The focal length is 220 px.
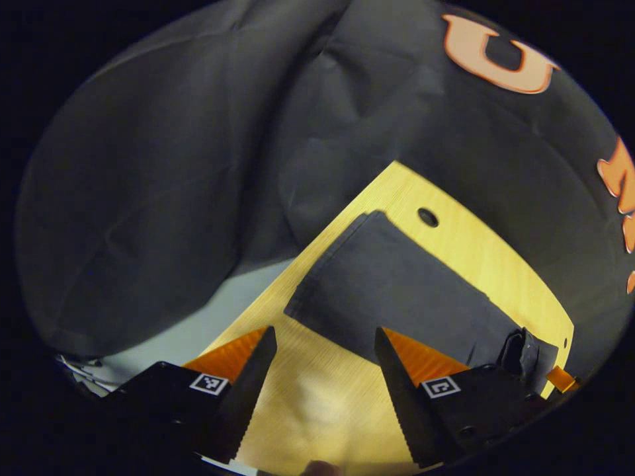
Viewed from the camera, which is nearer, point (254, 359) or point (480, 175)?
point (254, 359)

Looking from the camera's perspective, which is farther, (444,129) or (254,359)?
(444,129)

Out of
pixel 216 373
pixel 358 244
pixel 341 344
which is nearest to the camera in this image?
pixel 216 373

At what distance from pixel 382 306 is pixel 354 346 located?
7.0cm

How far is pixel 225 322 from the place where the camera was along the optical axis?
883mm

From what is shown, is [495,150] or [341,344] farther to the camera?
[495,150]

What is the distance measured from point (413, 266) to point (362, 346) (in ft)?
0.519

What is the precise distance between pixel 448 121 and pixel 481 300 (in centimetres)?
43.6

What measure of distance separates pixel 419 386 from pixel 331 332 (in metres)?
0.173

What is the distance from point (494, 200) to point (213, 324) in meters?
1.220

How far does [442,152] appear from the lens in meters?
0.411

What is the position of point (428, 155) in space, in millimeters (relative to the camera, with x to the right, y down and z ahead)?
(278, -239, 444)

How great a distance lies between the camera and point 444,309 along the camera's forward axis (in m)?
0.257

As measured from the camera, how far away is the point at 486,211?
0.423m

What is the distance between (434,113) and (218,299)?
1152 millimetres

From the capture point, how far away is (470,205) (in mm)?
450

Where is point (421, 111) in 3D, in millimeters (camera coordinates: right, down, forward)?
(237, -340, 367)

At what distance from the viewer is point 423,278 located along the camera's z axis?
0.287 metres

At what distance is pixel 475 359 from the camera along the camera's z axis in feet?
0.666

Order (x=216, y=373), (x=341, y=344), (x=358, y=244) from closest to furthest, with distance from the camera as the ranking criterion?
1. (x=216, y=373)
2. (x=341, y=344)
3. (x=358, y=244)

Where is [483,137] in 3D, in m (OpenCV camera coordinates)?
(0.364, -0.261, 0.308)

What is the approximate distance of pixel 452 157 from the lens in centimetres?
40.2

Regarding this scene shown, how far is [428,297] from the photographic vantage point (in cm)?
26.8
